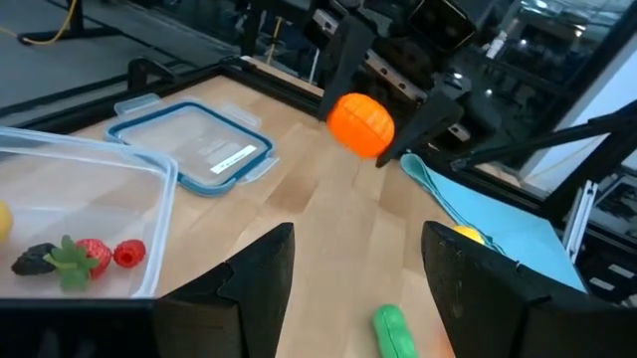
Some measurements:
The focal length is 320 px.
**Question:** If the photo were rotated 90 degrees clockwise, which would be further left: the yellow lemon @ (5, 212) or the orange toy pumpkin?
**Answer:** The yellow lemon.

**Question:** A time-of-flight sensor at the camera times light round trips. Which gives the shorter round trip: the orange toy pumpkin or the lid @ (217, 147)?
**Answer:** The orange toy pumpkin.

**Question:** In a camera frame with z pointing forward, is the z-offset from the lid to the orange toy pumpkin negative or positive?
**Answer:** Negative.

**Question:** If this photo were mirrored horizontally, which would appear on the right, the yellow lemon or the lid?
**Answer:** The yellow lemon.

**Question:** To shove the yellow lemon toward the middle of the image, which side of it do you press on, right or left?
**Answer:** Left.

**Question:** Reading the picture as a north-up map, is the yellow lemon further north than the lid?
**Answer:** No.

